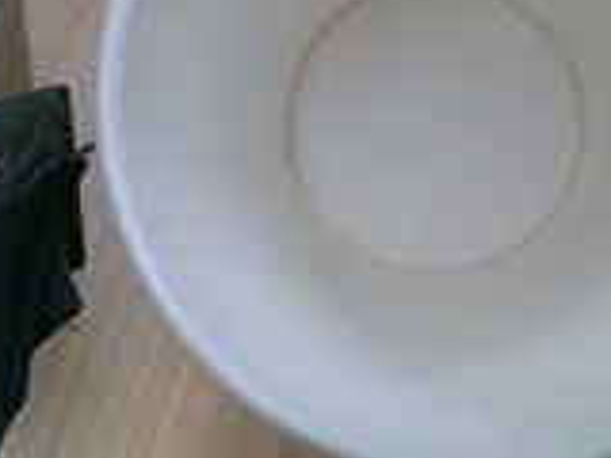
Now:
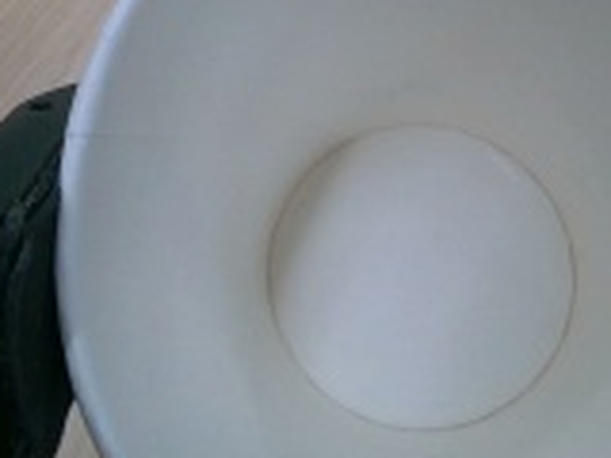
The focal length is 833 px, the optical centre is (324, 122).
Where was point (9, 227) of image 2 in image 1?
on the gripper
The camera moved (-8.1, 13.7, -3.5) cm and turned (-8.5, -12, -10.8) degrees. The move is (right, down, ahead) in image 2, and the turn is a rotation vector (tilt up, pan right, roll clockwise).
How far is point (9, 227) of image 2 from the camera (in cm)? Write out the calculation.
In image 1: it moves with the camera, so can't triangulate
Estimated depth ≈ 7.0 cm
